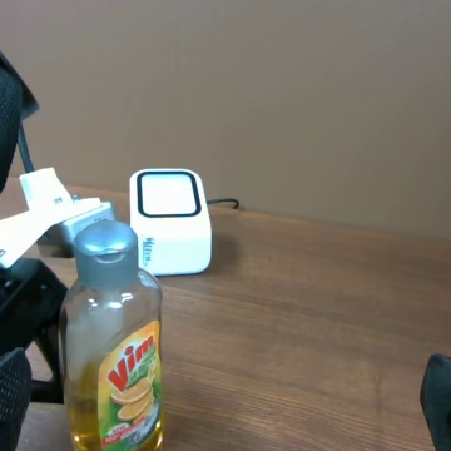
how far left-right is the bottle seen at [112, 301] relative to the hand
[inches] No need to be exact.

left 2 inches

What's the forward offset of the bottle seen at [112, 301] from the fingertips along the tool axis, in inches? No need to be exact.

3 inches

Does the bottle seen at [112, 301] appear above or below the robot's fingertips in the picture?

above

